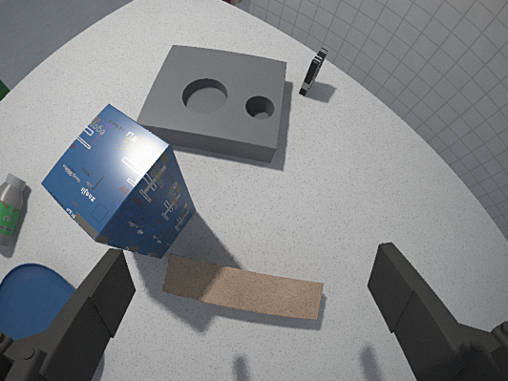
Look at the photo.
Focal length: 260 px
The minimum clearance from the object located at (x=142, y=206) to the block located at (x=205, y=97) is 2.0 inches.
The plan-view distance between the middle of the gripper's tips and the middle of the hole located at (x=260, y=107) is 7.2 inches.
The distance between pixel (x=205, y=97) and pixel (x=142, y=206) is 7.9 inches.
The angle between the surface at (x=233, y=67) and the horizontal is 0°.
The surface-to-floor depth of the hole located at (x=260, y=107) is 1.1 inches.
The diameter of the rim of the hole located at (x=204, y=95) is 2.1 inches.
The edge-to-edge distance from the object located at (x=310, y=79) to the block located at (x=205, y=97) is 1.0 inches.
